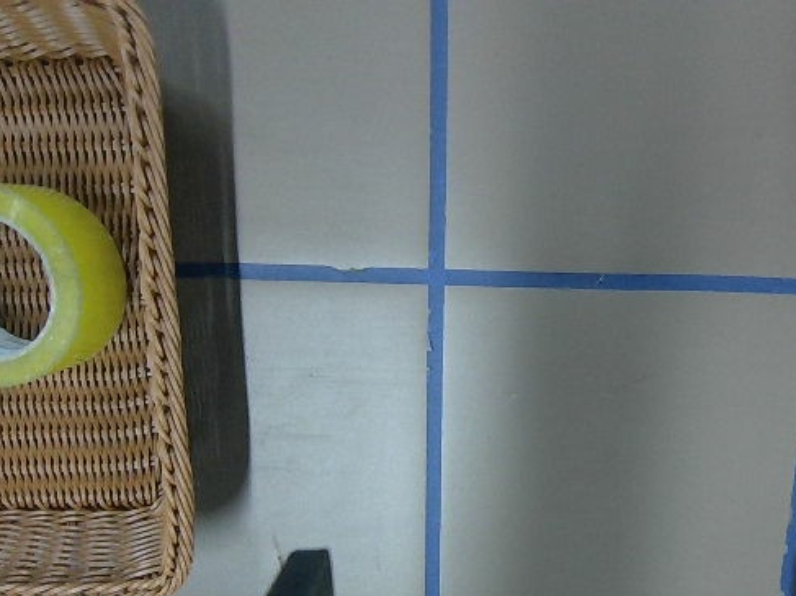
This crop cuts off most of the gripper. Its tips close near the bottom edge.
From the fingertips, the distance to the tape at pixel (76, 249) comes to fourteen inches.
